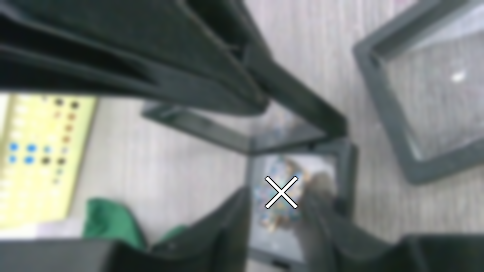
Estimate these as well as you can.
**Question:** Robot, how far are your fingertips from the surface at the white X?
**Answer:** Approx. 0.4 centimetres.

